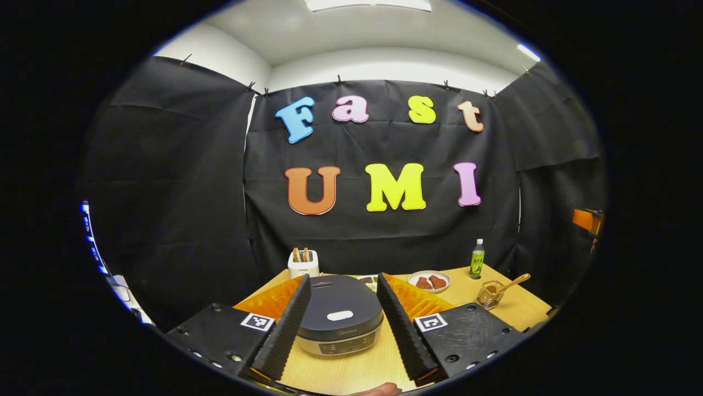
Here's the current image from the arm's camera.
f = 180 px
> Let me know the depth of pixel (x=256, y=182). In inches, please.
About 36.8 in.
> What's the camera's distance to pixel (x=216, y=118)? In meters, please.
About 0.676 m.
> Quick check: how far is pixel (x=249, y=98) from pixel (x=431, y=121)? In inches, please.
About 49.3 in.
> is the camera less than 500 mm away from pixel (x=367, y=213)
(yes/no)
No.
